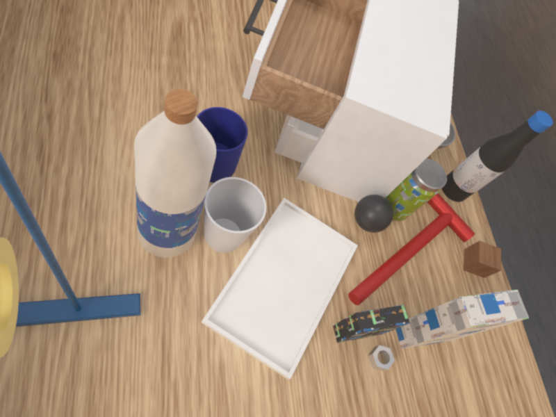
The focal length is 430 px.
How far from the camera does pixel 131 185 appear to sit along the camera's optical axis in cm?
69.6

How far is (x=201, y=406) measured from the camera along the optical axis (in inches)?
22.95

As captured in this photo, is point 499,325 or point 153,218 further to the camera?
point 499,325

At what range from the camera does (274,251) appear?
70.9cm

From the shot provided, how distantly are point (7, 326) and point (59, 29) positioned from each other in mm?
744

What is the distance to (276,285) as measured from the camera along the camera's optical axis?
0.684 m

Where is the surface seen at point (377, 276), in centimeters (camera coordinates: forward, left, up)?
(71.2, -16.3, -11.2)

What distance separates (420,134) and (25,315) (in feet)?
1.924

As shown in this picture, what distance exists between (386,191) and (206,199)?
0.327 meters

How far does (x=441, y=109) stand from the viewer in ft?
2.088

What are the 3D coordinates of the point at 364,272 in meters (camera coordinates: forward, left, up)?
(0.739, -0.147, -0.108)

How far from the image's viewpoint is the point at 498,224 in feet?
3.589

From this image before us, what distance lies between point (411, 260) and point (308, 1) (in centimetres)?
52.0

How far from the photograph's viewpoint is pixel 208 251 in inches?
26.81

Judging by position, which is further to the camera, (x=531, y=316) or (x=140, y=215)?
(x=531, y=316)

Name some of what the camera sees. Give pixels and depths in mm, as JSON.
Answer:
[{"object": "jar", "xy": [417, 189], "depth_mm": 709}, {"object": "ball", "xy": [374, 213], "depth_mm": 724}, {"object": "cup", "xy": [232, 213], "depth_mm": 694}, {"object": "cube", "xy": [482, 259], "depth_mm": 762}]

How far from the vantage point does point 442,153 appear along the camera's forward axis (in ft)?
2.995

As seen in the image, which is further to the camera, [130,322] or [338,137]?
[338,137]
